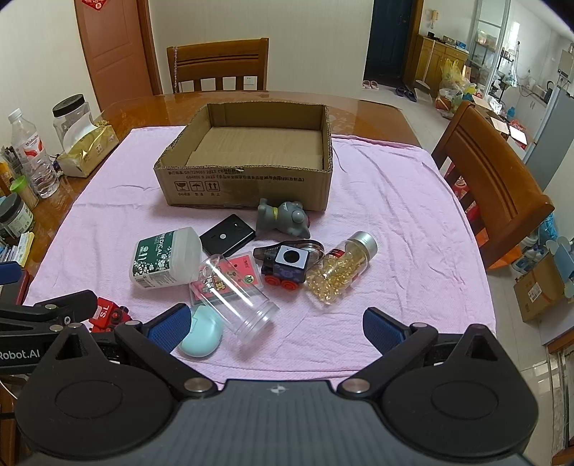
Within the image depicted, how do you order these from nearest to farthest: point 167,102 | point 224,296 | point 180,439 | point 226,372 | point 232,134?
1. point 180,439
2. point 226,372
3. point 224,296
4. point 232,134
5. point 167,102

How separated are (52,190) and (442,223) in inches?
30.75

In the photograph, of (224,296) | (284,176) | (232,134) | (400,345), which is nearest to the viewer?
(400,345)

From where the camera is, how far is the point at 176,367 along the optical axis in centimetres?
6.3

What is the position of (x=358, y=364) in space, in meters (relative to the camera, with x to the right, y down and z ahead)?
(0.087, 0.128, 0.260)

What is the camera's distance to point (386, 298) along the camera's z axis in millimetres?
307

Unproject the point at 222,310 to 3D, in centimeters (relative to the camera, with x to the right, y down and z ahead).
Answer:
(-6.3, 7.3, 29.1)

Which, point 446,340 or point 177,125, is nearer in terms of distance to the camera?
point 446,340

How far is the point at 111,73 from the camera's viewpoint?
127.9 cm

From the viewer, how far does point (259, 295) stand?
304 millimetres

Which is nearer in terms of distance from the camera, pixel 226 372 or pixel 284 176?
pixel 226 372

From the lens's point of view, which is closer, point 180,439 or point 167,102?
point 180,439

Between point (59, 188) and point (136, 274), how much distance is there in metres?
0.401

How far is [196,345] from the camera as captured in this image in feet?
0.829

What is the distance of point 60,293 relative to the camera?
0.966 ft

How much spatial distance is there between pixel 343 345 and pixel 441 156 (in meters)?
0.592

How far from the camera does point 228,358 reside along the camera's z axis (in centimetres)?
26.3

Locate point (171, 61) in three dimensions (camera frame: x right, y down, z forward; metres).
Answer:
(-0.405, -0.697, 0.770)

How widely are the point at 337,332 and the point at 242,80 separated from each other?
0.955 metres

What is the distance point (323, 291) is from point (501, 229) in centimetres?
37.0

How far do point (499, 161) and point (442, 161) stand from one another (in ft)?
0.675

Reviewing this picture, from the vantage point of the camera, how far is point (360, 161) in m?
0.471

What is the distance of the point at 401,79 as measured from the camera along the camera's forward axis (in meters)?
3.055
